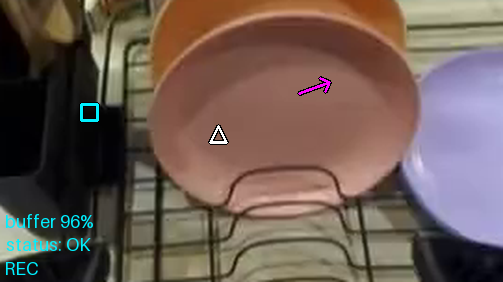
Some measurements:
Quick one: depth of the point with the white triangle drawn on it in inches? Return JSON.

{"answer_in": 18.3}

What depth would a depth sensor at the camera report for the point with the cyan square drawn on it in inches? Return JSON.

{"answer_in": 19.1}

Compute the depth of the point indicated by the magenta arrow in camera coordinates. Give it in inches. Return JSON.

{"answer_in": 17.4}

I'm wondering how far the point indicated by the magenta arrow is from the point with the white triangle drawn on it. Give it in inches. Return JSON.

{"answer_in": 3.3}

